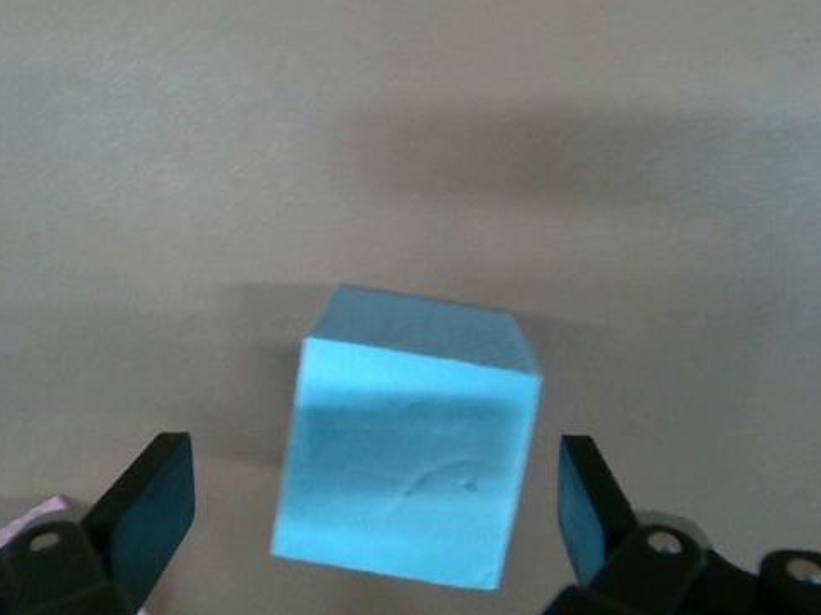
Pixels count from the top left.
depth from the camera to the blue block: 7 in
